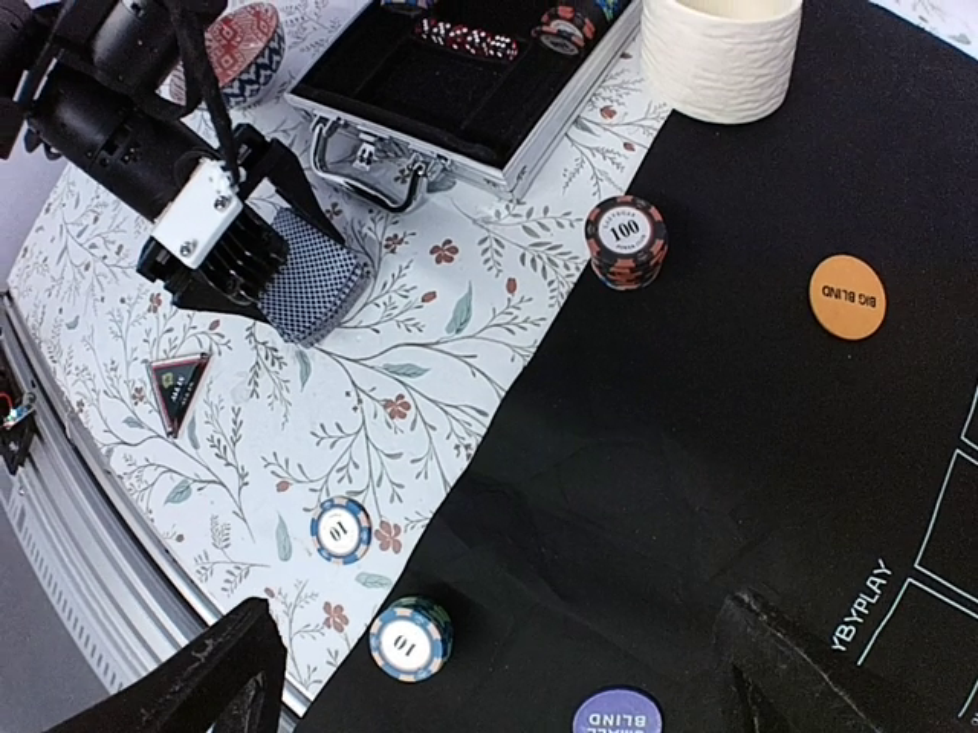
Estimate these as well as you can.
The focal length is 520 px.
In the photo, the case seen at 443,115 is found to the left of the gripper.
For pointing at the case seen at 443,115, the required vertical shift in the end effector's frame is up.
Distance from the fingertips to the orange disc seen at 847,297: 258 millimeters.
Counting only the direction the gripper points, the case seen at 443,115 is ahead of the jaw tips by 296 millimeters.
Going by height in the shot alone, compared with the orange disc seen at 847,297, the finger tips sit lower.
